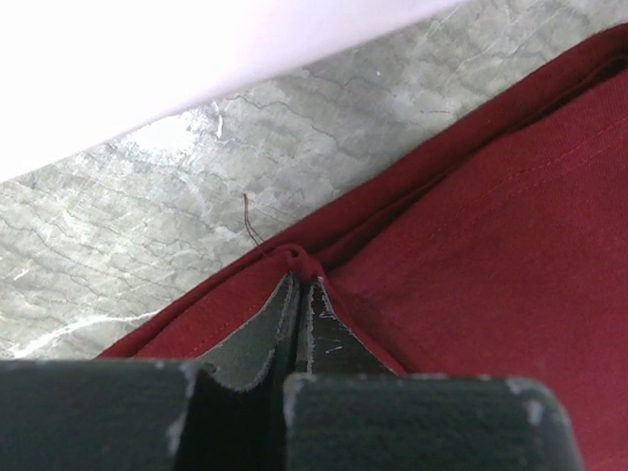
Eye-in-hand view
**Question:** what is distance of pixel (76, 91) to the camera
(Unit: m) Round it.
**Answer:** 0.12 m.

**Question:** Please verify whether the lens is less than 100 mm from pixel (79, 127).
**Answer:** No.

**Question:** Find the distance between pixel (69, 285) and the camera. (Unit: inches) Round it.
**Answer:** 6 in.

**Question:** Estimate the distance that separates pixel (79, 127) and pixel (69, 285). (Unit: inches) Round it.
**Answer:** 2 in.

